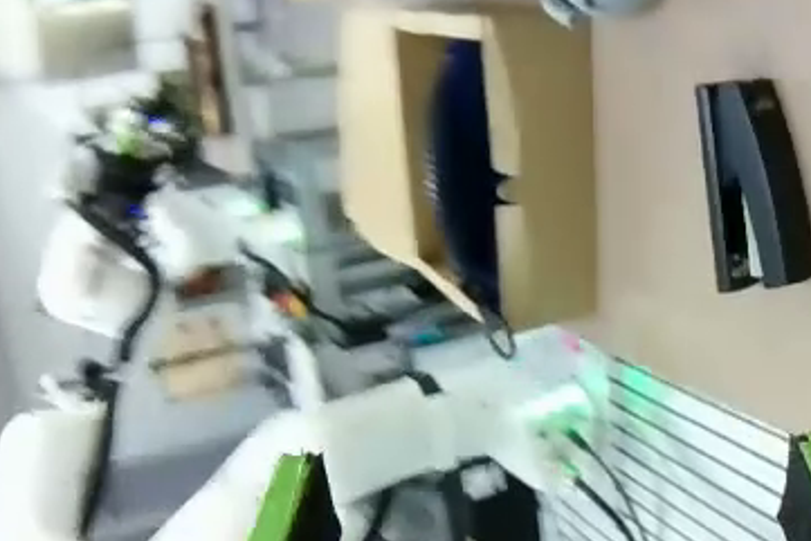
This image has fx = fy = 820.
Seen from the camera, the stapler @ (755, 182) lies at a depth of 16.6 in.
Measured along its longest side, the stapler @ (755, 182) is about 4.5 in.
